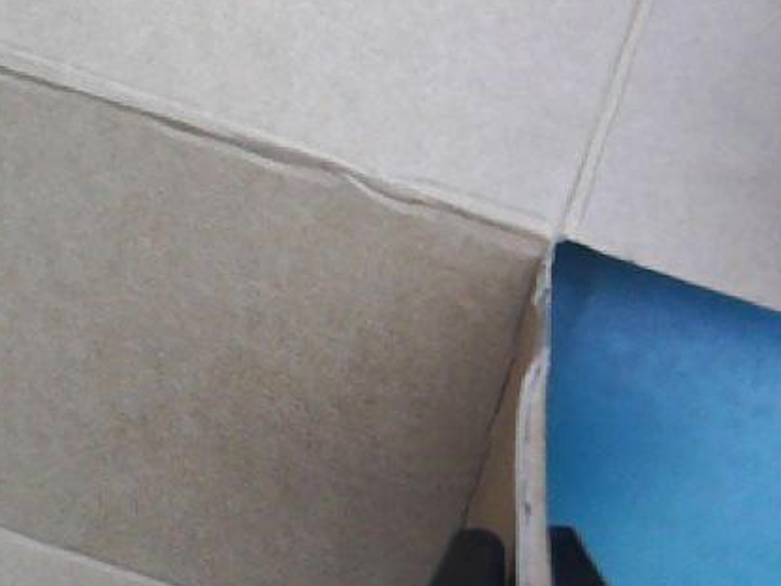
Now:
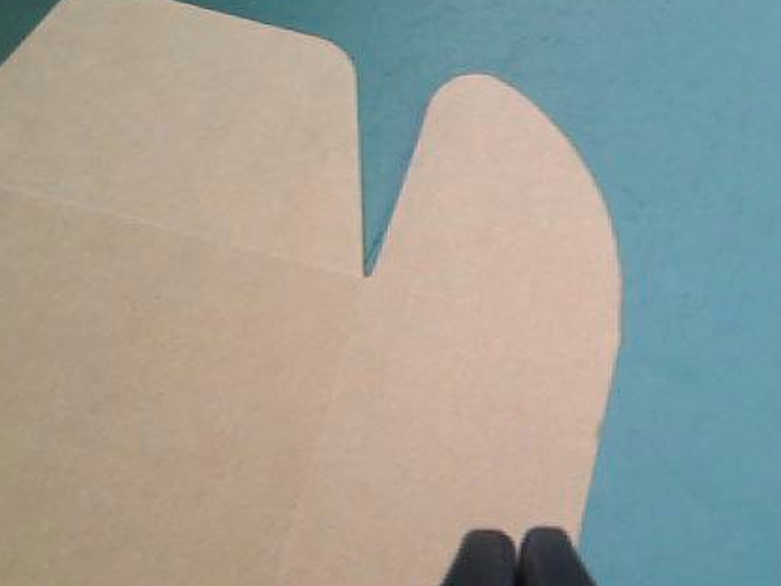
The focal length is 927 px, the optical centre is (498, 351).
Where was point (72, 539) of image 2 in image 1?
out of view
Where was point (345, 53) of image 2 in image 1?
out of view
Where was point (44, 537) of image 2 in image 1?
out of view
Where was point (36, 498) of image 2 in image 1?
out of view
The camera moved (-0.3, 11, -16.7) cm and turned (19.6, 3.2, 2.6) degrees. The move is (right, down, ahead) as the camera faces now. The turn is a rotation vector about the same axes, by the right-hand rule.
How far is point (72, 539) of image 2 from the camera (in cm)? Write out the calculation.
In image 1: out of view, so can't triangulate
Estimated depth ≈ 32.9 cm
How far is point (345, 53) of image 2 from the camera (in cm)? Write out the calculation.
In image 1: out of view, so can't triangulate
Estimated depth ≈ 38.7 cm
